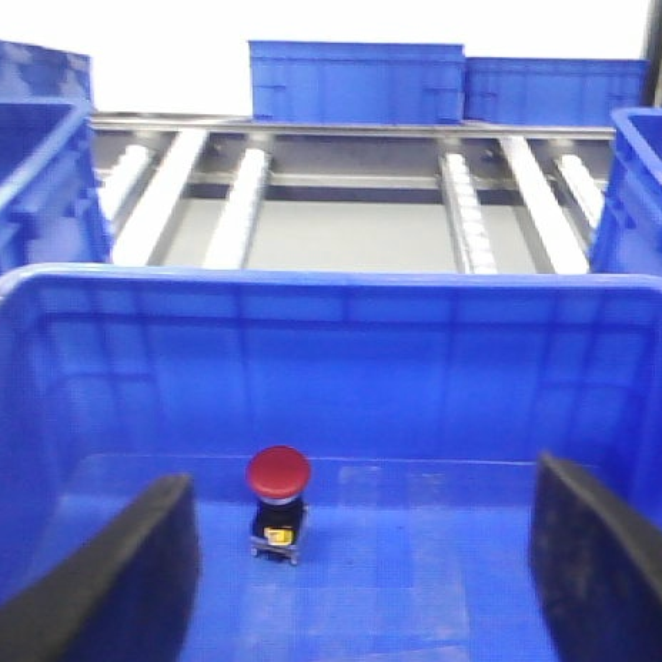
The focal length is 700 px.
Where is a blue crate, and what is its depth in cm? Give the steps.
Pixel: (304, 82)
Edges: (252, 81), (462, 85)
Apparent span = sqrt((462 - 252)**2 + (85 - 81)**2) = 210 px
Actual span ~ 42.6 cm
Depth = focal length * actual span / apparent span = 700 * 42.6 / 210 = 142.0 cm
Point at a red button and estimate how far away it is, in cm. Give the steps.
Pixel: (278, 470)
Edges: (247, 472), (310, 472)
Apparent span = 310 - 247 = 63 px
Actual span ~ 3.8 cm
Depth = focal length * actual span / apparent span = 700 * 3.8 / 63 = 42.2 cm
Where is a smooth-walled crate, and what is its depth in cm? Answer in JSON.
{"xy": [522, 92], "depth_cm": 176.1}
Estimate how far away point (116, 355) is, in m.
0.480
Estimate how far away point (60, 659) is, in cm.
6.8
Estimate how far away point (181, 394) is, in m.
0.497
